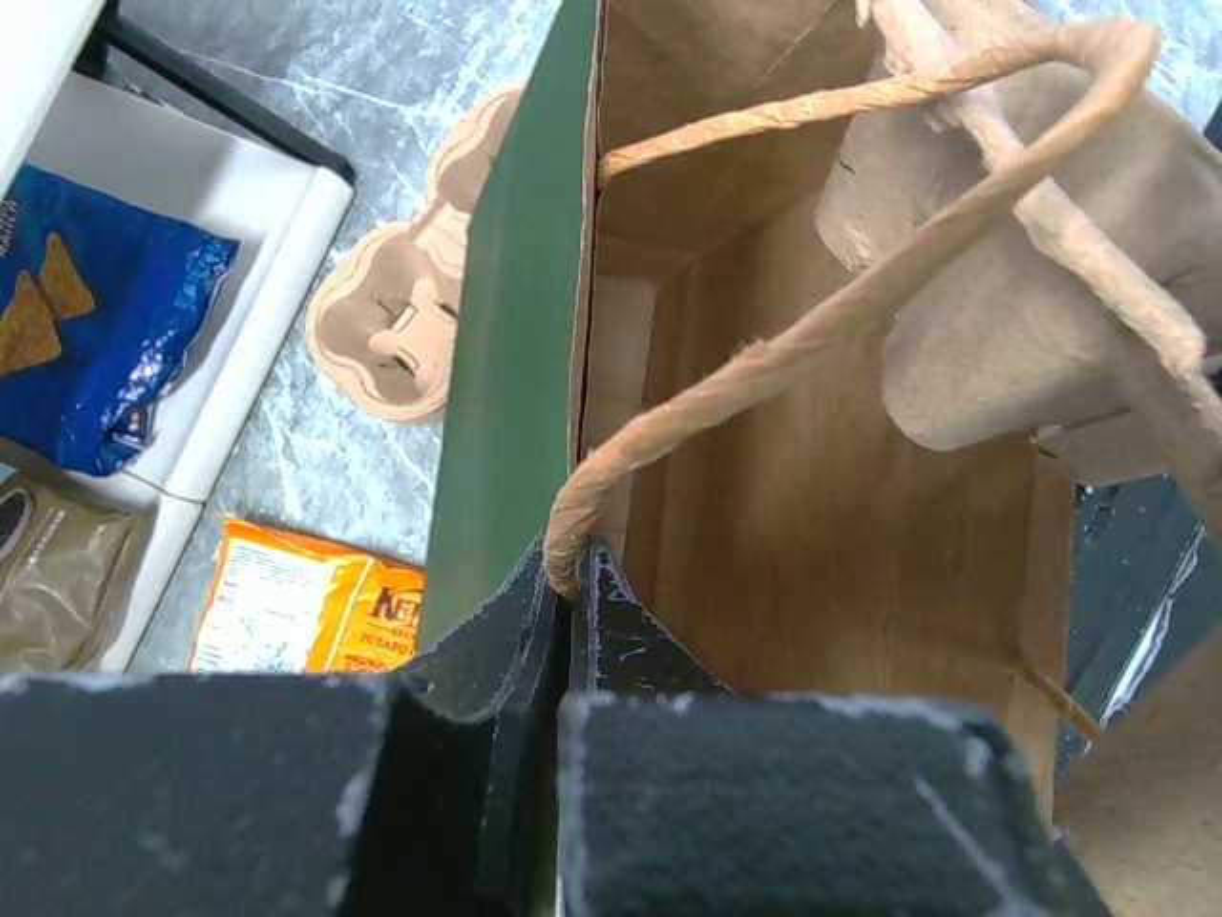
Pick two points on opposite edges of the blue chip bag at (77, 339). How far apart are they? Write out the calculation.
Physical size ~ 16.0 cm
Edge pixels: (36, 451), (129, 204)
Size in the image = sqrt((129 - 36)**2 + (451 - 204)**2) = 264 px
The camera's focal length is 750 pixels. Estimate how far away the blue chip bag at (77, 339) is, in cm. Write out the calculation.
Distance = focal length * physical size / size in the image = 750 * 16.0 / 264 = 45.5 cm
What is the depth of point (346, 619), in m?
0.45
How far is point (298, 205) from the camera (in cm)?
48.0
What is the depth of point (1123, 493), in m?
0.42
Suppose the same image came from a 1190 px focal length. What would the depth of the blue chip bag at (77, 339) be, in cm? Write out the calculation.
Distance = focal length * physical size / size in the image = 1190 * 16.0 / 264 = 72.1 cm
